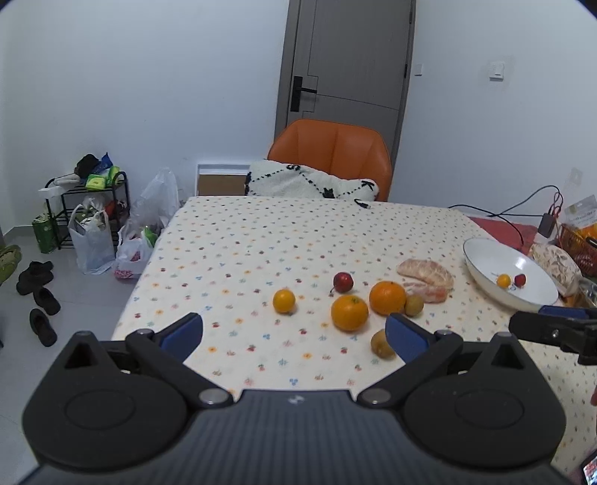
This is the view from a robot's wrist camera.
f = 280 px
**Question:** Of the small yellow-orange fruit at (284, 300) and the white cushion at (309, 182), which has the smaller depth?
**Answer:** The small yellow-orange fruit.

**Question:** How far is the orange chair at (330, 159) from where the picture was taken?
**Answer:** Approx. 107.3 cm.

**Question:** i need the depth for the patterned tablecloth at (261, 239)
**Answer:** Approx. 44.1 cm.

**Question:** Does the small yellow-orange fruit at (284, 300) fit in 5 cm of space side to side?
**Answer:** Yes.

**Question:** From the camera's point of view, is the rack at (86, 201) or the red fruit at (343, 281) farther away?
**Answer:** The rack.

